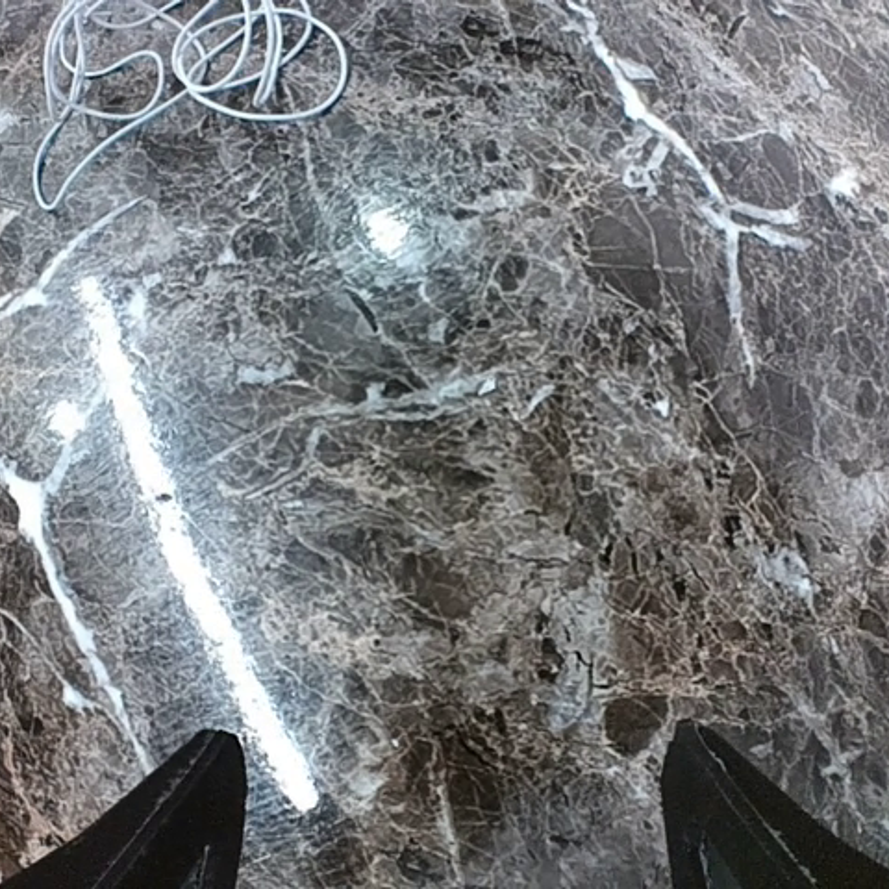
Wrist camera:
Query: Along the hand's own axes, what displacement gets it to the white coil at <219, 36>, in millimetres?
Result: 83 left, 139 up and 164 forward
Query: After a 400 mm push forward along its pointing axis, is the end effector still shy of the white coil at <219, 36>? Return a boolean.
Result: false
